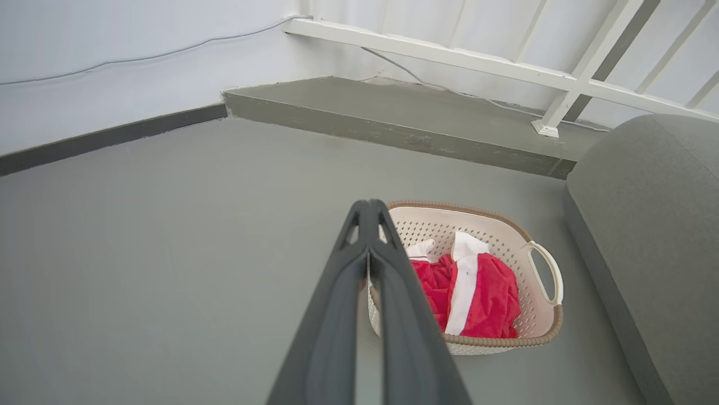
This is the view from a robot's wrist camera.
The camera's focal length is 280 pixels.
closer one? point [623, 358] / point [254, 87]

point [623, 358]

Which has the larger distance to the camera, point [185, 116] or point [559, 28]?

point [559, 28]

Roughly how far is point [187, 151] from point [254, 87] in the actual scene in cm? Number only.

27.1

